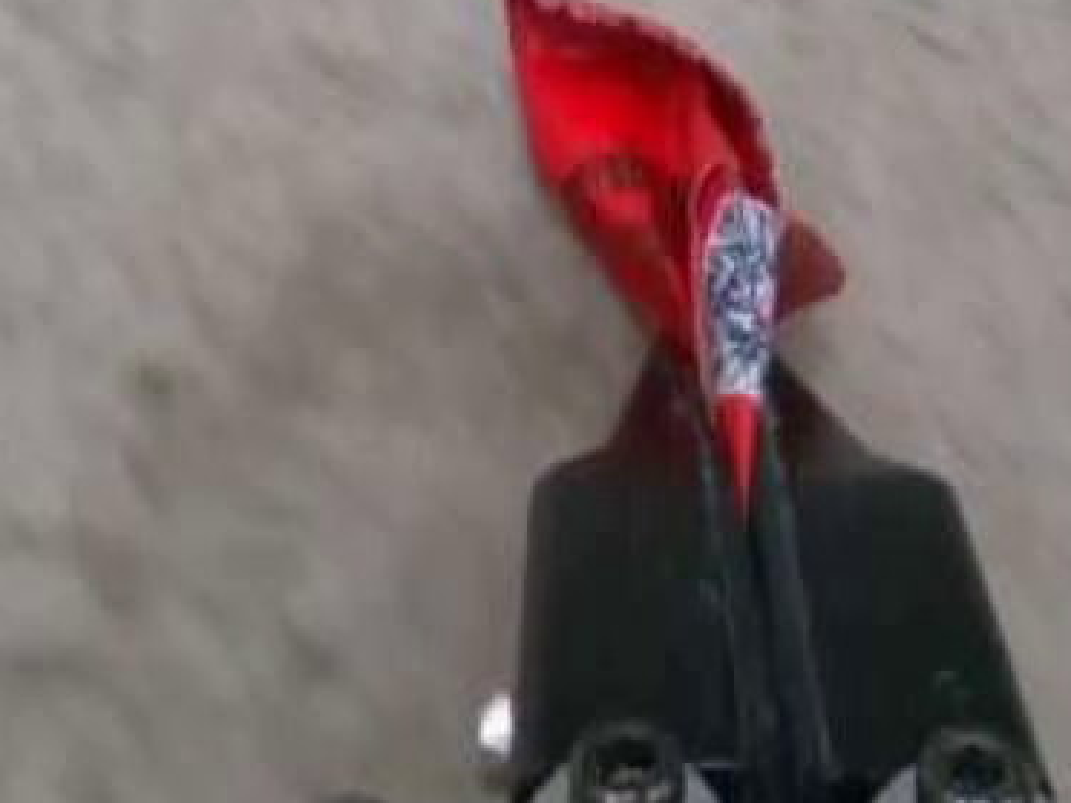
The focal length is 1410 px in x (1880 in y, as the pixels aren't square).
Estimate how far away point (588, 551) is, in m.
0.120
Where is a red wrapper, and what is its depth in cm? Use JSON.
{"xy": [649, 139], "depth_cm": 16.0}
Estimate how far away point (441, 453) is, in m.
0.173
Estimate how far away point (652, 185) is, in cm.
15.8
